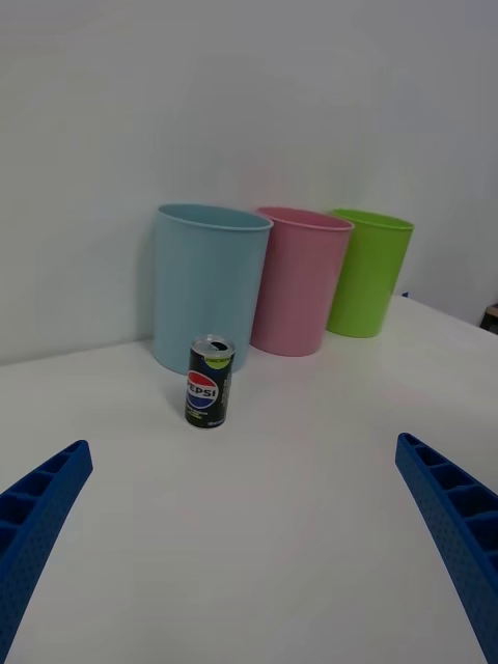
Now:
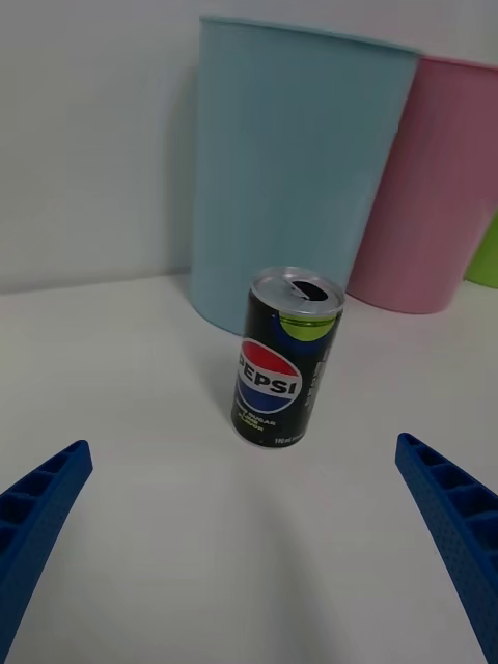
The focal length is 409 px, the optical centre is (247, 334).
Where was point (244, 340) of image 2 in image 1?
[189, 372]
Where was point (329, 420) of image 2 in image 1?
[238, 414]
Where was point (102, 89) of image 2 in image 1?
[100, 239]
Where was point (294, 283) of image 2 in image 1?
[211, 343]
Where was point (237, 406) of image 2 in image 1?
[187, 407]
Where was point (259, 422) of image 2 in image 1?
[199, 414]
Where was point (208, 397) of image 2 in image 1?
[170, 408]
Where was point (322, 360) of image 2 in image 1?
[226, 378]
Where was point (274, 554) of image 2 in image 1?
[208, 468]
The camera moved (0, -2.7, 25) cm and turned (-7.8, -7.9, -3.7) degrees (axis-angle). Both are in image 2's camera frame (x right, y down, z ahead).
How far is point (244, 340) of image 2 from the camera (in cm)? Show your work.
In image 1: (189, 372)
Lens distortion: small
Corrected for the turn = (189, 372) rotated by (7.8, 7.9, 3.7) degrees = (245, 314)
Shift in y = 314 − 340 = -26 px
Pixels from centre = 314 − 334 = -20 px
Depth = (focal length × move down − pixels from centre × move ahead) / shift = (409 × (-2.7) − (-20) × 25) / (-26) = (-1104.3 − (-500)) / (-26) = -604.3 / (-26) = 23.2 cm
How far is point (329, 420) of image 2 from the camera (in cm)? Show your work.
In image 1: (238, 414)
Lens distortion: small
Corrected for the turn = (238, 414) rotated by (7.8, 7.9, 3.7) degrees = (291, 359)
Shift in y = 359 − 420 = -61 px
Pixels from centre = 359 − 334 = 25 px
Depth = (focal length × move down − pixels from centre × move ahead) / shift = (409 × (-2.7) − 25 × 25) / (-61) = (-1104.3 − 625) / (-61) = -1729.3 / (-61) = 28.3 cm
